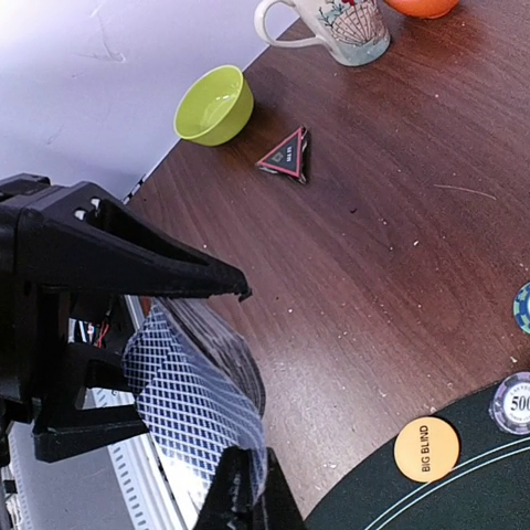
(1) How far left/right must the TCP travel to sit in line with the mug at <350, 28> in inches?
Solution: right 4.2
(2) Gripper vs the mug at <350, 28> in the camera picture: move up or move down to point straight at it?
Solution: up
(3) what is distance of the mug at <350, 28> to the camera
Use inches. Digits only.
Solution: 12.6
